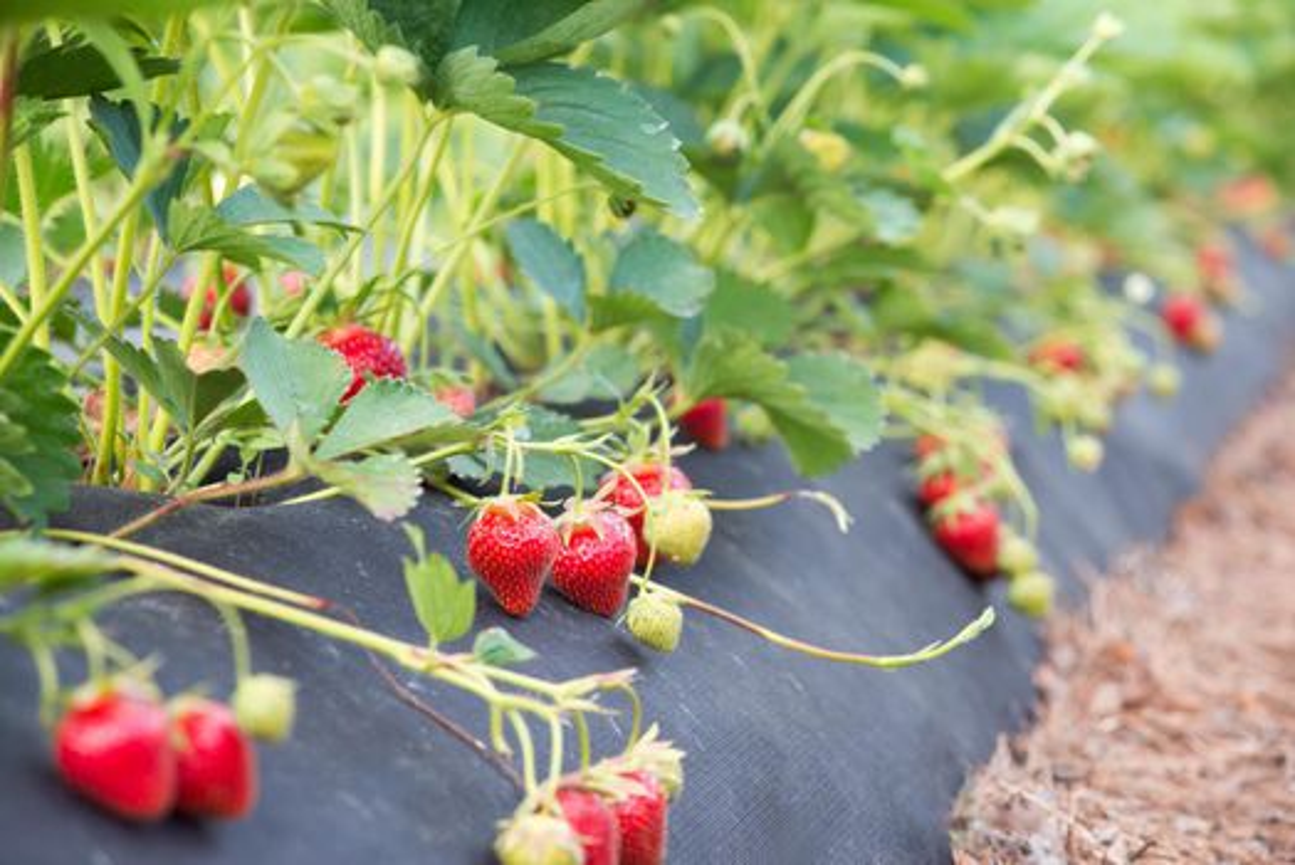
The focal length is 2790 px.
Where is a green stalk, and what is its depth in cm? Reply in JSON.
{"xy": [109, 359], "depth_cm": 85.6}
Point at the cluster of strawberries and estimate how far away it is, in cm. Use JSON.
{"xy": [591, 544], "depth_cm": 86.7}
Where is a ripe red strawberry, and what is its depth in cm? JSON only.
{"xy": [119, 755], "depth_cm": 65.6}
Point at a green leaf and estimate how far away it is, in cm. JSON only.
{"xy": [577, 122], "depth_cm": 84.2}
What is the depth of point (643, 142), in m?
0.835
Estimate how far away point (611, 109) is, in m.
0.837
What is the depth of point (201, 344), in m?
0.903
